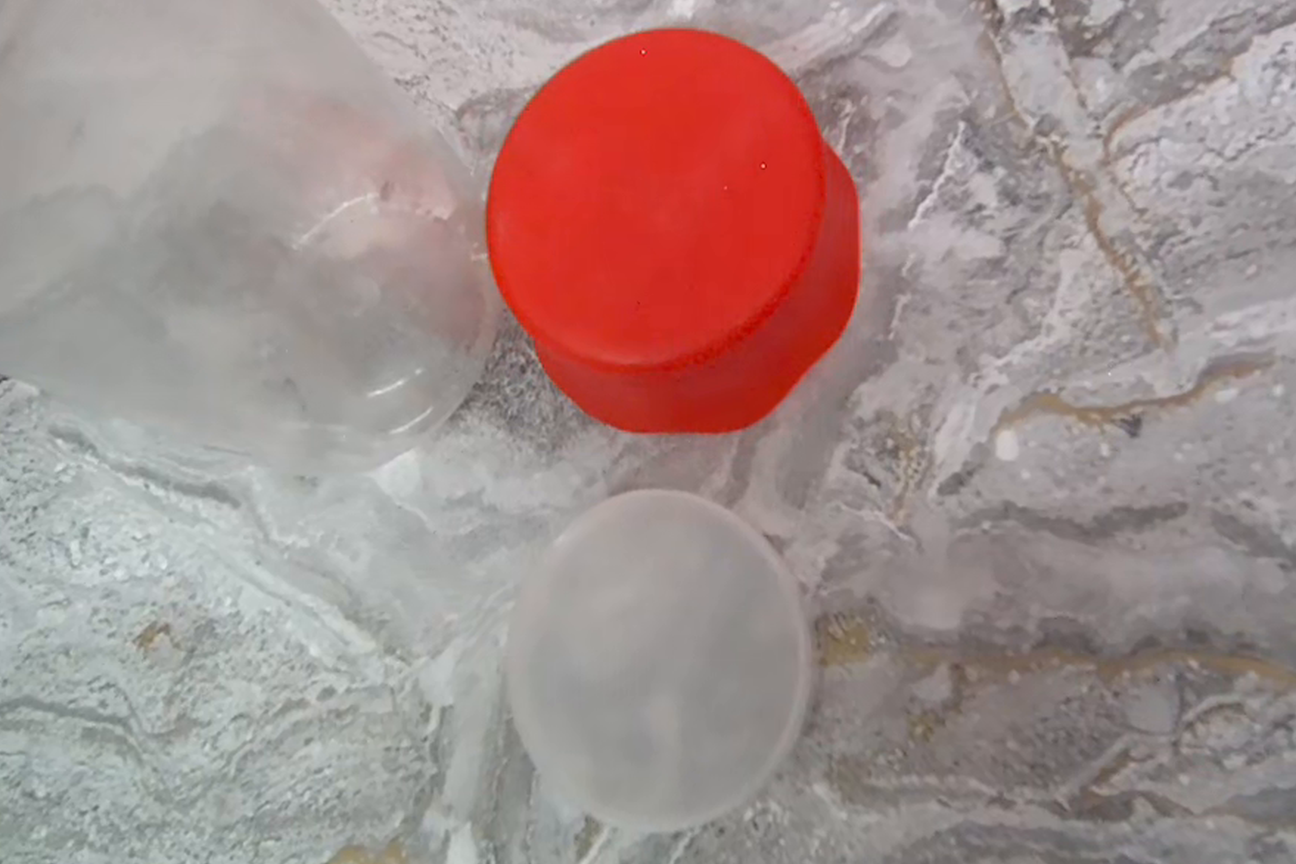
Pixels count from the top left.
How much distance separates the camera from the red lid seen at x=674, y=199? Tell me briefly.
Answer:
17.9 cm from the camera.
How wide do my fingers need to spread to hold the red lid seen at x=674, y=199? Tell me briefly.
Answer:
Probably around 6.2 cm.
